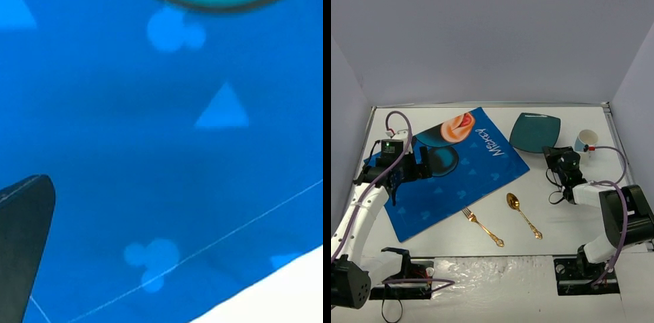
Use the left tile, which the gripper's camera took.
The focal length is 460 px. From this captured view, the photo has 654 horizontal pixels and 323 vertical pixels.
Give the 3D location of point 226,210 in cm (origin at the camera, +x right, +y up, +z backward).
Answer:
(4.3, -3.2, -30.1)

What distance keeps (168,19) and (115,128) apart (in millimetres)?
74

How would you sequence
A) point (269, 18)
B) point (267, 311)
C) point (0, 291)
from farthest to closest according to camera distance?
point (267, 311) → point (269, 18) → point (0, 291)

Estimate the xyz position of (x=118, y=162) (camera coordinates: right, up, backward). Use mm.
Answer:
(-26, 0, -288)

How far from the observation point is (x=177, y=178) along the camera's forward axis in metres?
0.293

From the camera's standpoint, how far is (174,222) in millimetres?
299

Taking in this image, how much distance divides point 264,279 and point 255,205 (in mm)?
56

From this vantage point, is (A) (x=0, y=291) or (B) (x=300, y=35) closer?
(A) (x=0, y=291)

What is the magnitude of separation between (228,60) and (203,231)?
0.364ft

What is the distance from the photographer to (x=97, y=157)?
0.286m

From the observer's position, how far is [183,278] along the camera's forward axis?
1.013ft

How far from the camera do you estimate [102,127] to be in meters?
0.283

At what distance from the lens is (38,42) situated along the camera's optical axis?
269mm

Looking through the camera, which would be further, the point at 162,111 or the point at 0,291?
the point at 162,111

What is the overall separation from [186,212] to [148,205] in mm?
25

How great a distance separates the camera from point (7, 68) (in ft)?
0.890

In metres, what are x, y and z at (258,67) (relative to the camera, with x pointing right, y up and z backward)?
(0.061, 0.059, -0.282)

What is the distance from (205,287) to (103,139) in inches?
4.72

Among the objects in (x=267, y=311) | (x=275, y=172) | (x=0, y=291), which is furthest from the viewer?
(x=267, y=311)

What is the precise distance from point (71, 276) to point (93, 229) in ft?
0.111

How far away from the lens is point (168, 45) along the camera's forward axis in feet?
0.903

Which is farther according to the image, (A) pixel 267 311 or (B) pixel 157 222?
(A) pixel 267 311

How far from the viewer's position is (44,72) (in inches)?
10.76
